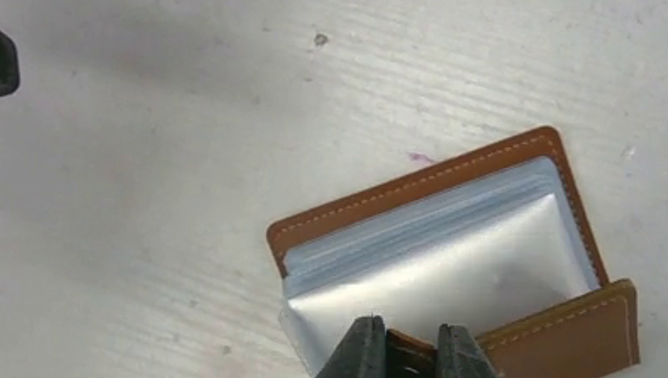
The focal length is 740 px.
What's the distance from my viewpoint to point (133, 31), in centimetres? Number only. 28.1
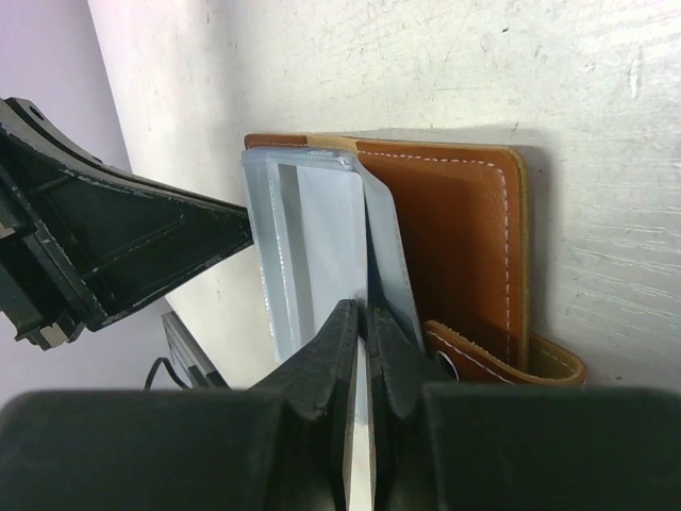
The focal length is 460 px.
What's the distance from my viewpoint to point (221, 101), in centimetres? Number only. 25.1
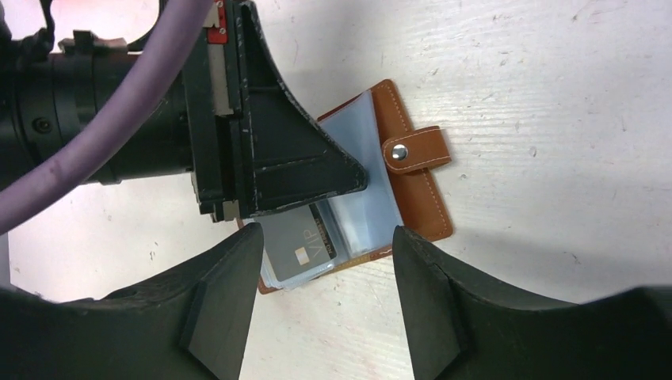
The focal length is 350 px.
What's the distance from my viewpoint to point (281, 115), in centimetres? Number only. 17.5
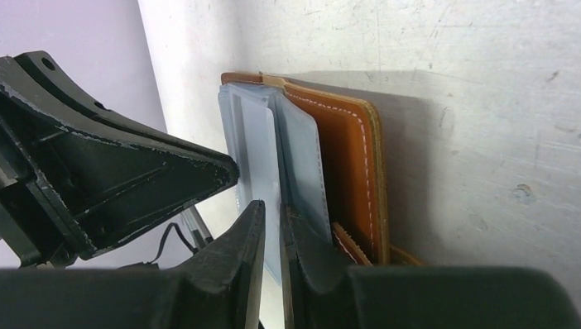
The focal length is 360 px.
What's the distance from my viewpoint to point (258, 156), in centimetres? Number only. 15.8
